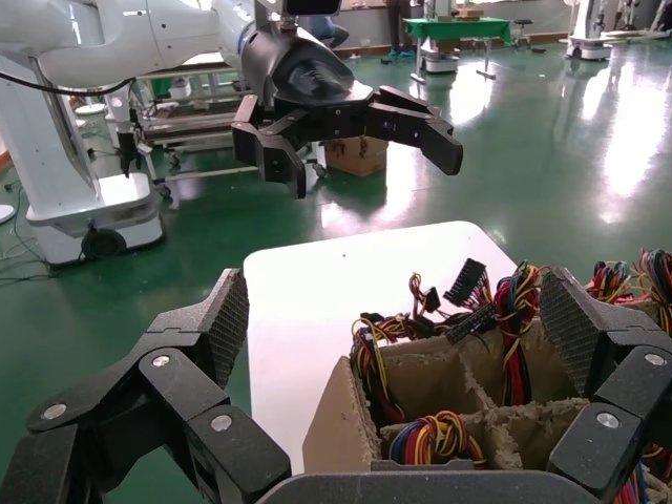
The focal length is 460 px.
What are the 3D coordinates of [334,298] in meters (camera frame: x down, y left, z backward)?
(0.091, 0.002, -0.894)

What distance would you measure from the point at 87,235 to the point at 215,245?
576 millimetres

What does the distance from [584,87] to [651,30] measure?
3.043 metres

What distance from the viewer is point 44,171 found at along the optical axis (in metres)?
2.041

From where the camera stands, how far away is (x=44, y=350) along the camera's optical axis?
71.56 inches

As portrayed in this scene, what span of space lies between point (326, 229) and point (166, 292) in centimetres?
85.8

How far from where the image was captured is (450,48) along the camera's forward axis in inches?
224.23

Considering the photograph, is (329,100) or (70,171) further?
(70,171)

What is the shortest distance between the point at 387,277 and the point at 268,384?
347 millimetres

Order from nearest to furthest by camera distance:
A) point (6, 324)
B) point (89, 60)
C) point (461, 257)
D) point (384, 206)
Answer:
point (89, 60) → point (461, 257) → point (6, 324) → point (384, 206)

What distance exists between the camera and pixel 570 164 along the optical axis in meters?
2.986

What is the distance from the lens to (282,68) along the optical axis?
1.152 ft

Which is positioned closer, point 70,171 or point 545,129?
point 70,171

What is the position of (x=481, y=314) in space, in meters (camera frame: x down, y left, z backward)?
(0.056, -0.129, -0.400)

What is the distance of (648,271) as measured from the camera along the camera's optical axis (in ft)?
1.415

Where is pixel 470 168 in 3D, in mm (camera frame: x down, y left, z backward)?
(-556, -901, -3013)

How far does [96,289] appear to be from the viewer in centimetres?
213.3

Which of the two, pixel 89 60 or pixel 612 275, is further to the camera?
pixel 89 60

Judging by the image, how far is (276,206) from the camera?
2.727 meters

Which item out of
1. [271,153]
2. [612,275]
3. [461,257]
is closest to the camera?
[271,153]

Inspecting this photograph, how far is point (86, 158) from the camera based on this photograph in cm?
218.3

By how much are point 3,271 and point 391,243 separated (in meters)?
2.177

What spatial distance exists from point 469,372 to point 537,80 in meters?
5.325
